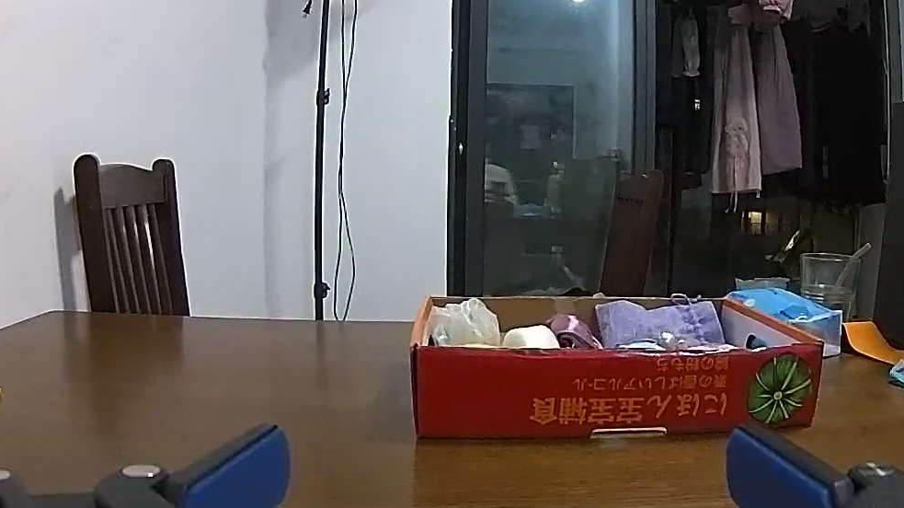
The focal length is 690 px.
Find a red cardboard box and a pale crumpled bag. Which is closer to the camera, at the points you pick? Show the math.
Red cardboard box: at (606, 398), depth ≈ 48.7 cm
Pale crumpled bag: at (463, 324), depth ≈ 57.4 cm
Comparison: 48.7 < 57.4
Answer: red cardboard box
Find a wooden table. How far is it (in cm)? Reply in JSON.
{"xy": [238, 384], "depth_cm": 59.1}
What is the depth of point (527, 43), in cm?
219.8
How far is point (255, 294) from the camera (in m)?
1.966
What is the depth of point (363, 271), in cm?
209.1
